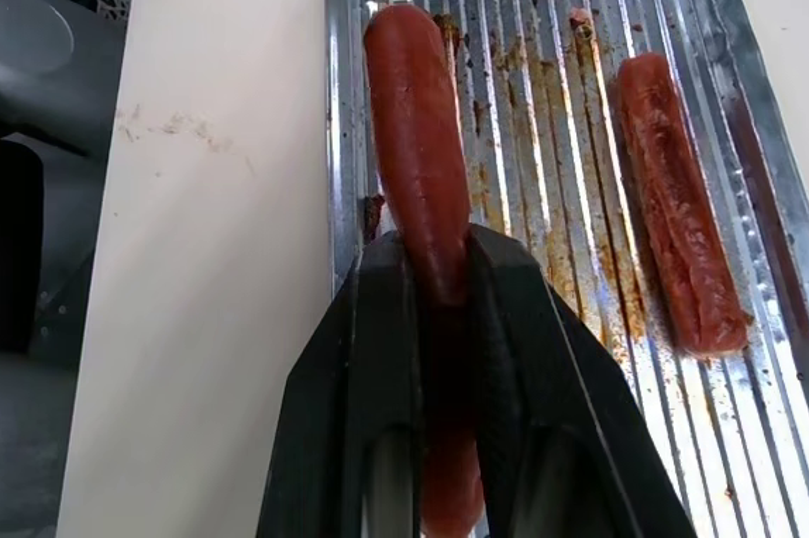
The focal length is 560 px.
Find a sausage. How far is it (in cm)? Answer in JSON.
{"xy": [708, 318], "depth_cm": 15.4}
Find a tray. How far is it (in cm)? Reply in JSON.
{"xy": [756, 431], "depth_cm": 15.5}
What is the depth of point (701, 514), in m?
0.150
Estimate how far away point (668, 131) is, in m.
0.171
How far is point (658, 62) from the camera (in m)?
0.180
